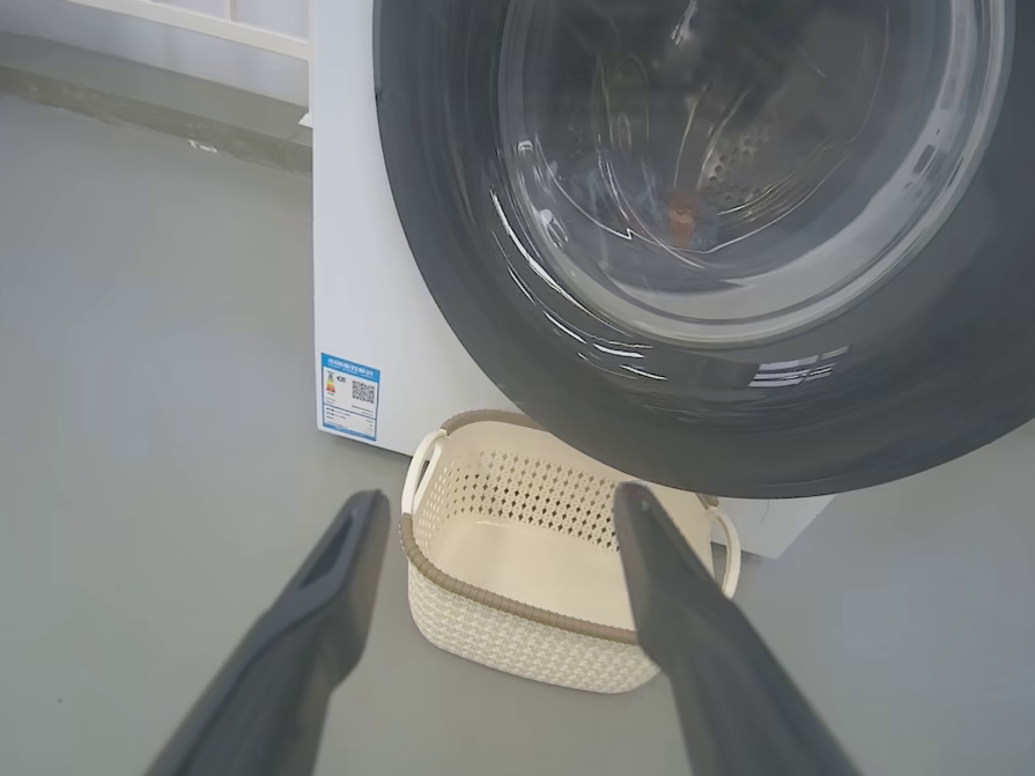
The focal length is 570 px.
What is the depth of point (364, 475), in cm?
62.4
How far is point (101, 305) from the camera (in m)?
0.711
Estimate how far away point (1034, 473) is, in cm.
95.3
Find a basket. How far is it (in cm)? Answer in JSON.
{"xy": [517, 625], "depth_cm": 41.1}
